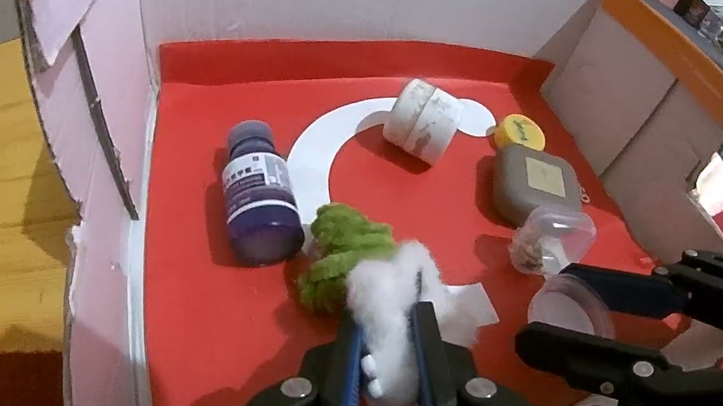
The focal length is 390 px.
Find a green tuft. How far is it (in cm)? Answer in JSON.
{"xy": [348, 245], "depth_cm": 13.4}
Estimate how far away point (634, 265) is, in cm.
18.7
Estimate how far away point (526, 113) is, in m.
0.247
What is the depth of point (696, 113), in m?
0.162
